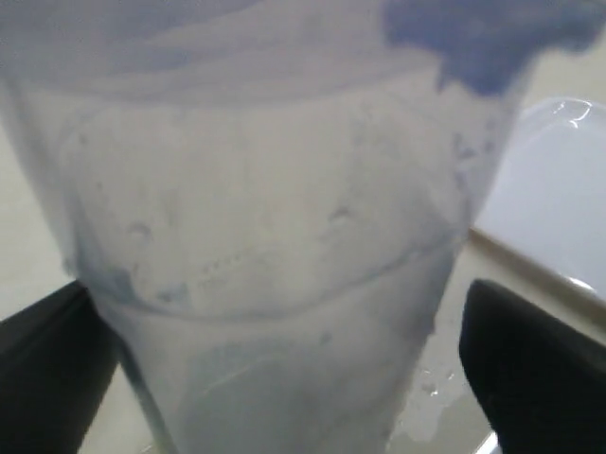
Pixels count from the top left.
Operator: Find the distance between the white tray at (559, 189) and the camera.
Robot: 11.0in
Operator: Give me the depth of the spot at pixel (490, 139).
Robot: 12.8in
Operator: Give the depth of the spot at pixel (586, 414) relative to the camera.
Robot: 2.9in
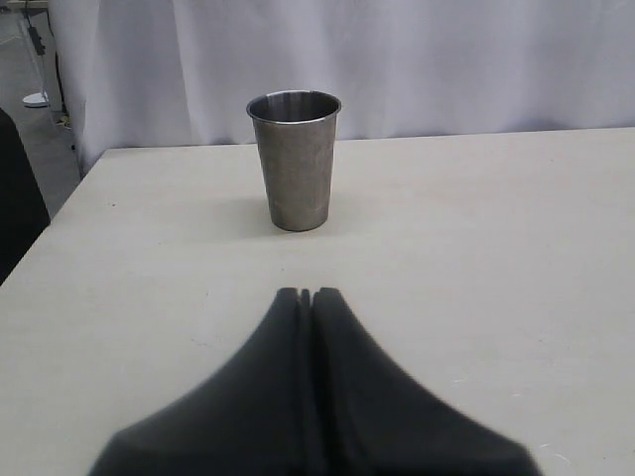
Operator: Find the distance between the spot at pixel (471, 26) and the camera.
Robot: 24.5in
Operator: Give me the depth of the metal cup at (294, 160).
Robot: 17.7in
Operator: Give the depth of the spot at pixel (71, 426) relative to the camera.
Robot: 12.5in
